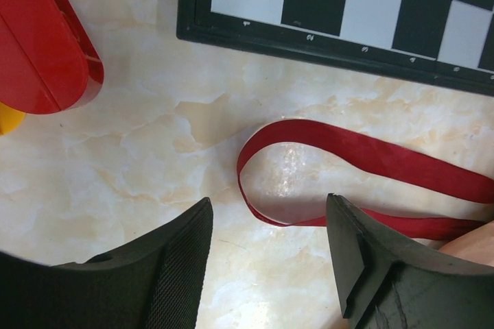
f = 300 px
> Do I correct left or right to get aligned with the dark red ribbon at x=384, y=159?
Right
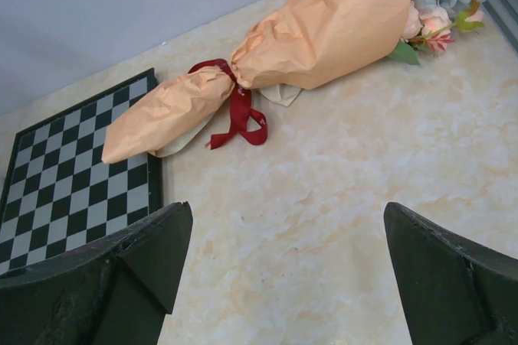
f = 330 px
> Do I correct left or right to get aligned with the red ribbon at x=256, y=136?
Left
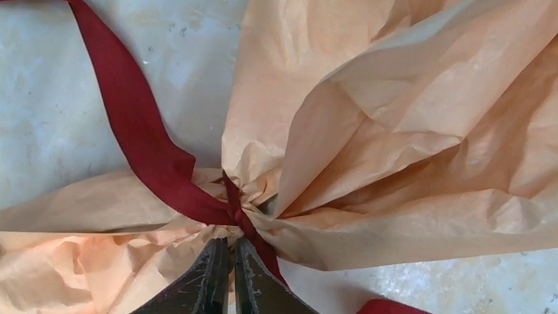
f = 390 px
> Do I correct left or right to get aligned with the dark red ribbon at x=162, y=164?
Left
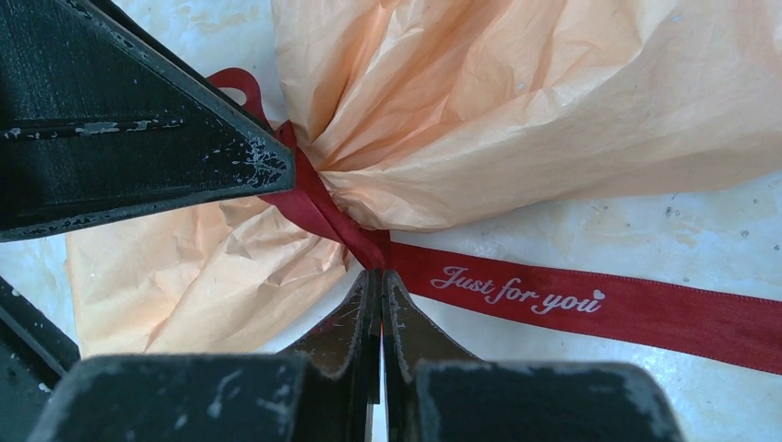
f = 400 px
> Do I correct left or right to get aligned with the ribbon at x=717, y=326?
Right
